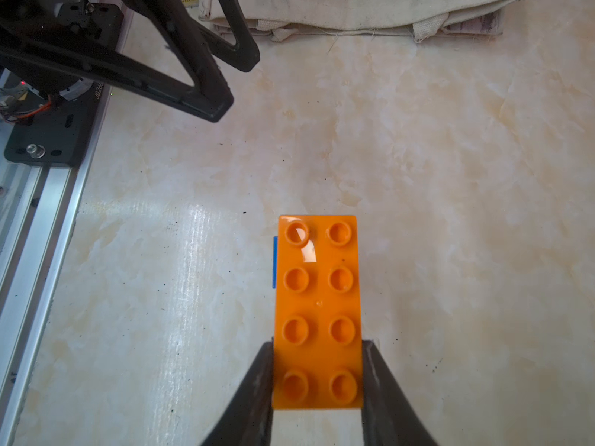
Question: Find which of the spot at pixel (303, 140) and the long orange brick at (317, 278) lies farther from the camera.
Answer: The spot at pixel (303, 140)

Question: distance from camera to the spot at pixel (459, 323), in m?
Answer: Approx. 0.222 meters

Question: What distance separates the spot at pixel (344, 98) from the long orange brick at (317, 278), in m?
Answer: Approx. 0.249 meters

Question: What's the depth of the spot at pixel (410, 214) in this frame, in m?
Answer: Approx. 0.247 meters

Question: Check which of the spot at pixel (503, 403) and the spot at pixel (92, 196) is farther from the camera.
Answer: The spot at pixel (92, 196)

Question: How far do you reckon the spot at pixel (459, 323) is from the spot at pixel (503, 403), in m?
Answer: Approx. 0.067 meters

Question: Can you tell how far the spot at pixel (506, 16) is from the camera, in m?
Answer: Approx. 0.296 meters

